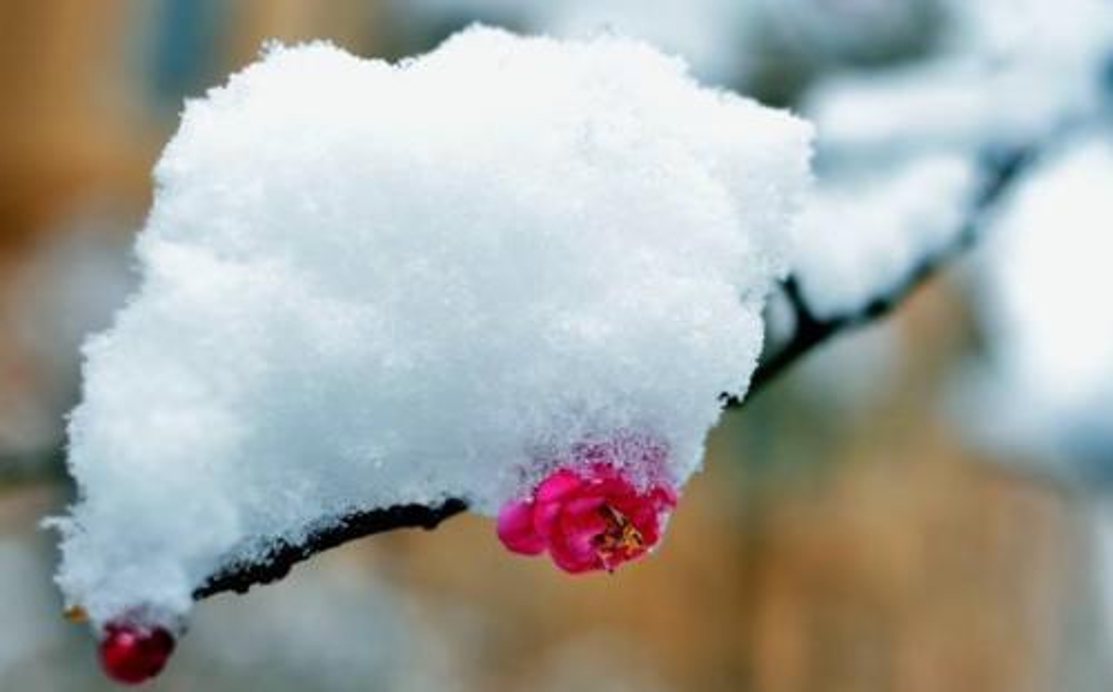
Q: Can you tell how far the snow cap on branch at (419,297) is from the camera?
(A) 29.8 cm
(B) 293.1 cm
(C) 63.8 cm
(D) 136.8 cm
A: A
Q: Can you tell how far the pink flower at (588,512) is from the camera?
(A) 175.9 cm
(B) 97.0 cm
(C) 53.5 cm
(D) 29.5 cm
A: D
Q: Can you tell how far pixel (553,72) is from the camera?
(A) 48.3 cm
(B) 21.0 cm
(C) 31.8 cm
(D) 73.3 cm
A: C
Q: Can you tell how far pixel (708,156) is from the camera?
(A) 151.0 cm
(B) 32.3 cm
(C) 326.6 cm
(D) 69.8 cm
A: B
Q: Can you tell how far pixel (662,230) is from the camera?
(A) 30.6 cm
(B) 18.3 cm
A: A
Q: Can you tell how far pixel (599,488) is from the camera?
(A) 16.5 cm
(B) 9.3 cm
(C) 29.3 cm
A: C
